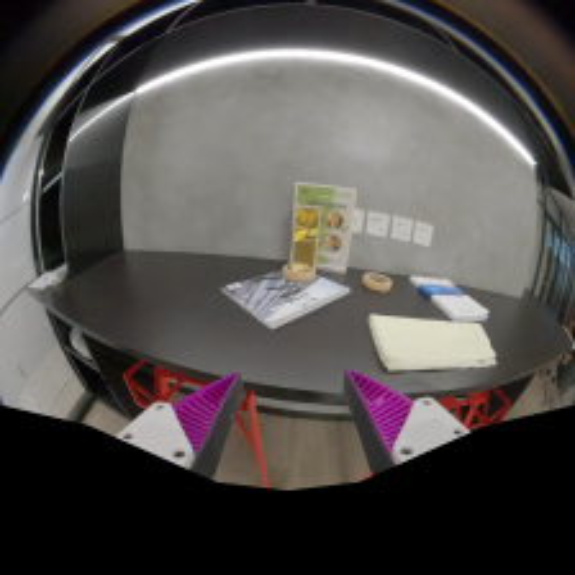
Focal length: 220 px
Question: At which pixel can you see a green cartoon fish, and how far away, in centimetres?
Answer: not in frame

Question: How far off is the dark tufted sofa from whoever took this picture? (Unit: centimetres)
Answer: not visible

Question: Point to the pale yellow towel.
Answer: 429,340

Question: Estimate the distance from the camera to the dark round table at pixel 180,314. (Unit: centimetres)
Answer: approx. 49.8 centimetres

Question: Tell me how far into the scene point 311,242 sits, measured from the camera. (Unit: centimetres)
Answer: approx. 67.4 centimetres

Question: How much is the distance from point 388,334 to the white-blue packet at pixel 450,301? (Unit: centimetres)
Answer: approx. 36.8 centimetres

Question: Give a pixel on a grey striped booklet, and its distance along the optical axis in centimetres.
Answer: 286,296, 59.9 centimetres

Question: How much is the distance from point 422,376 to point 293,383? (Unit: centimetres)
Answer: approx. 25.2 centimetres

